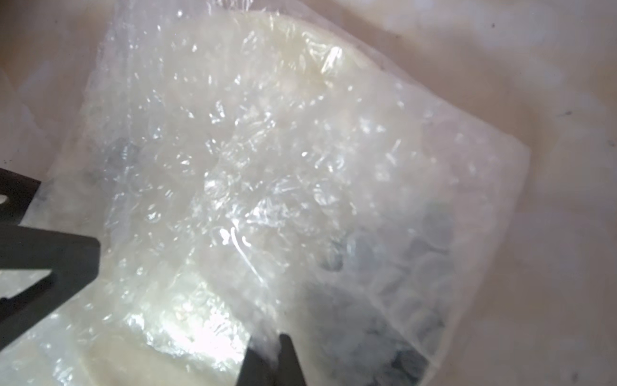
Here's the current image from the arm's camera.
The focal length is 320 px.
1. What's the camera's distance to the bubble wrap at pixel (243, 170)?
About 11.5 cm from the camera.
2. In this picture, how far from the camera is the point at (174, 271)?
About 12.2 cm.
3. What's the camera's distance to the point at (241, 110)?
11.6 cm, roughly.
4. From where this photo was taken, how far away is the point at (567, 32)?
11.9 cm from the camera.
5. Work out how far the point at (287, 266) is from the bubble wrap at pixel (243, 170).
Looks like 3.6 cm.
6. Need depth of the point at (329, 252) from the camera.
Maybe 11.7 cm.
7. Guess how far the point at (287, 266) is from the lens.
Looks like 11.8 cm.
